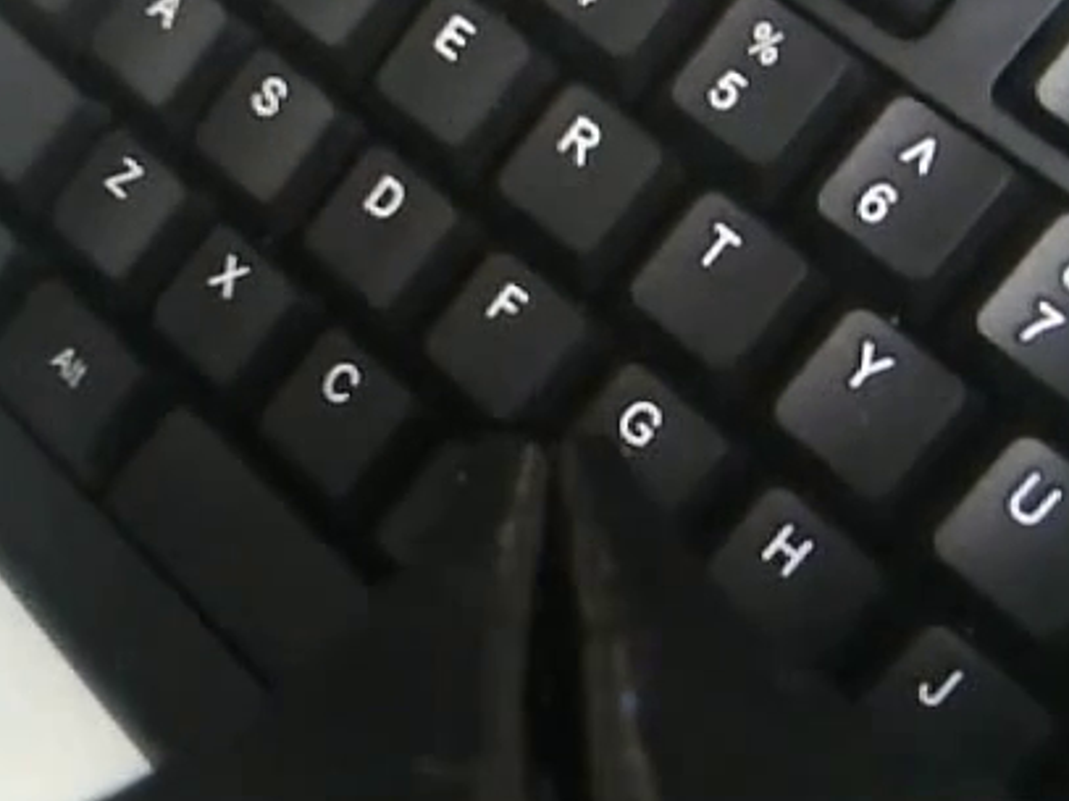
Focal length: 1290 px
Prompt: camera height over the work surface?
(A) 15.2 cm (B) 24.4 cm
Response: A

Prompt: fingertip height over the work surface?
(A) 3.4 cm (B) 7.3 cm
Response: A

